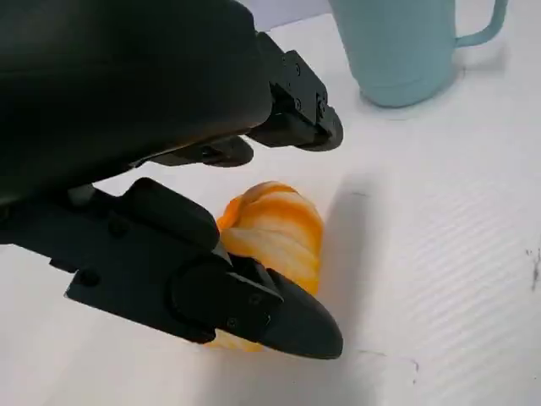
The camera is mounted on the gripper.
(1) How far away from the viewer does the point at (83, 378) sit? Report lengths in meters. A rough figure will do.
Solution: Somewhere near 0.23 m.
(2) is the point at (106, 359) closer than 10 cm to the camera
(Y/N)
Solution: N
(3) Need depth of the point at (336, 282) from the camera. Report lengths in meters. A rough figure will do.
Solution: Looks like 0.20 m.
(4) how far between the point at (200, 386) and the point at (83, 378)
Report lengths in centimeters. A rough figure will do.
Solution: Approximately 10 cm.
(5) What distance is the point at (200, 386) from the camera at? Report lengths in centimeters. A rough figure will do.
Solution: About 19 cm from the camera.
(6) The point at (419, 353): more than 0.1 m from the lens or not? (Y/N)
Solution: Y
